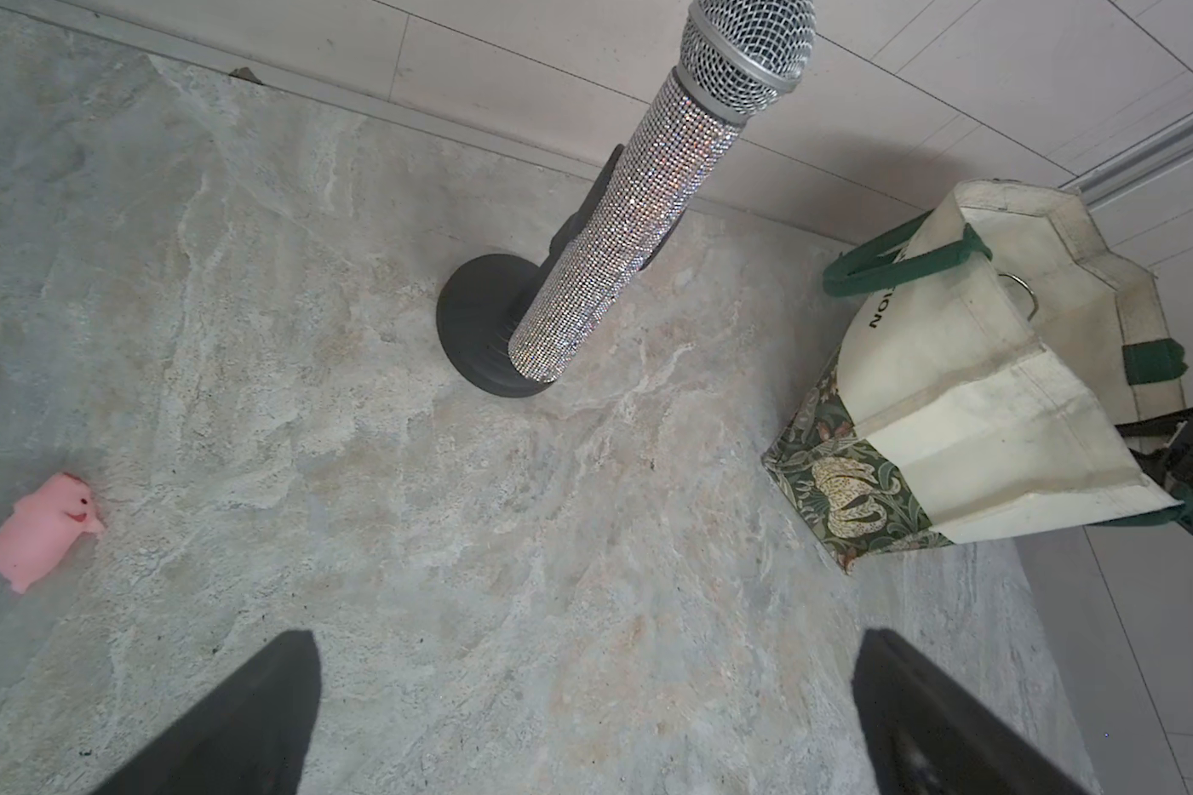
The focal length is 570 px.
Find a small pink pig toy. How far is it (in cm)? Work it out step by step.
Pixel: (46, 530)
Edges: (20, 499), (65, 556)
Size in the image = sqrt((65 - 20)**2 + (556 - 499)**2) = 73 px
Real size ~ 3.2 cm
Distance = focal length * real size / size in the image = 570 * 3.2 / 73 = 25.0 cm
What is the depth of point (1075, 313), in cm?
57.6
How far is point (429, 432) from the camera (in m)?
0.392
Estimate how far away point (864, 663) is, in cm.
8.2
